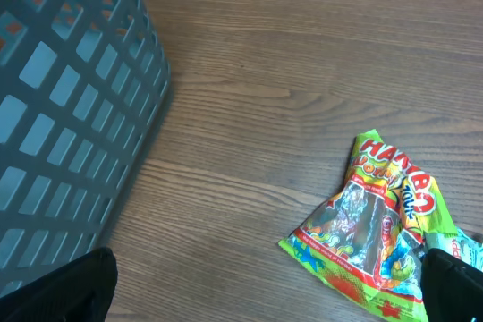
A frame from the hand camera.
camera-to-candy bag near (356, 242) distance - 0.267 metres
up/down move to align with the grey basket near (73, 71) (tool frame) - Up 0.042 metres
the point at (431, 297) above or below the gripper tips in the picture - Below
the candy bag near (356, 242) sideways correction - Right 0.084 metres
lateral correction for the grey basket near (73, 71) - Left 0.131 metres
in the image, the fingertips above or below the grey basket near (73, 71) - Below
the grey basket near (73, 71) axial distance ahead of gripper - 0.133 metres
